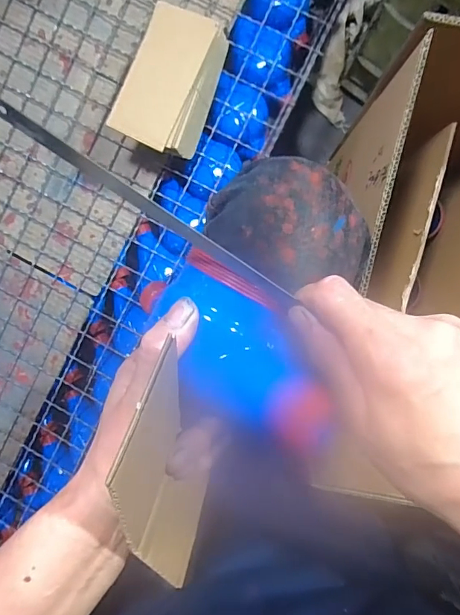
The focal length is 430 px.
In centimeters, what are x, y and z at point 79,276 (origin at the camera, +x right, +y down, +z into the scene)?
(-20.2, -4.1, 58.4)

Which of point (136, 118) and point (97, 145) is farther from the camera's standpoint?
point (97, 145)

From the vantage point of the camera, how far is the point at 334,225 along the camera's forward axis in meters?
0.295

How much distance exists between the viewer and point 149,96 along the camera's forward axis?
49.3 centimetres

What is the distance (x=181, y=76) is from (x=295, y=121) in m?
0.308

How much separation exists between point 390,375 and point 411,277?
356 mm

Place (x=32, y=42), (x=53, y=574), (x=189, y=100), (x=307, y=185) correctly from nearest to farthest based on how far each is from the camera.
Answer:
(x=53, y=574) → (x=307, y=185) → (x=189, y=100) → (x=32, y=42)

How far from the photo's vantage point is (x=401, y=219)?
1.891ft

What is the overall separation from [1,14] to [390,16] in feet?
1.634

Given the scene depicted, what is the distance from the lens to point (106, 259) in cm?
58.3

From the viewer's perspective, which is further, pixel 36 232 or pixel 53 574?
pixel 36 232

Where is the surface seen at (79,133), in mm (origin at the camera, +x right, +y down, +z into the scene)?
(-200, -231, 578)

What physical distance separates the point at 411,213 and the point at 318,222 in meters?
0.310

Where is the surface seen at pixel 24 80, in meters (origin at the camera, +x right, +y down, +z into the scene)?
(-0.269, -0.297, 0.568)

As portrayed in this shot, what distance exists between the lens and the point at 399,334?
0.191 metres

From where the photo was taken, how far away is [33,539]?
231 mm

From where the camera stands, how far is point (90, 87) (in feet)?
1.882

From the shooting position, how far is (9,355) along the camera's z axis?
595 mm

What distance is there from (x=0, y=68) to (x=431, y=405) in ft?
2.117

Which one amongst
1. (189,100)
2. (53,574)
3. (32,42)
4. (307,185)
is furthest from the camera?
(32,42)

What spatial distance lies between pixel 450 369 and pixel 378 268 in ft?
1.424

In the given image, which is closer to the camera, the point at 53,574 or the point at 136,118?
the point at 53,574

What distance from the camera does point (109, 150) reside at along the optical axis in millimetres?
574
